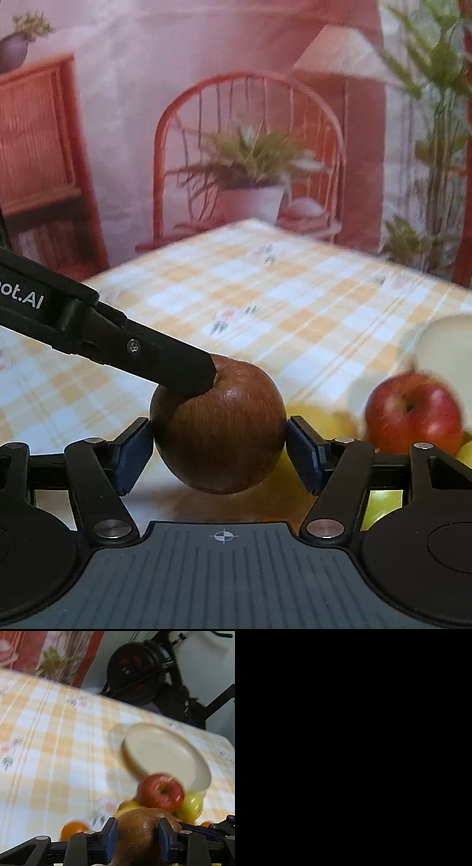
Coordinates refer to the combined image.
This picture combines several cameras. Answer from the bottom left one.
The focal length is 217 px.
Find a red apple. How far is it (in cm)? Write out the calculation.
Position in the image: (160, 791)
Edges: (138, 786), (184, 797)
Size in pixels = √((184 − 138)² + (797 − 786)²) = 47 px
Physical size ≈ 6.8 cm
Distance from the camera = focal length × physical size / size in pixels = 217 × 6.8 / 47 = 31.4 cm
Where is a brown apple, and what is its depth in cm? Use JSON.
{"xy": [138, 837], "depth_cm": 15.3}
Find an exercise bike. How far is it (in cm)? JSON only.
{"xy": [170, 677], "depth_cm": 131.5}
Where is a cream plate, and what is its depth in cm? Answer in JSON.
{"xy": [164, 753], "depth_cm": 45.4}
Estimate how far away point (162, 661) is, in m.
1.256
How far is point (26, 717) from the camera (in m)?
0.345
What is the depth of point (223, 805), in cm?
42.7
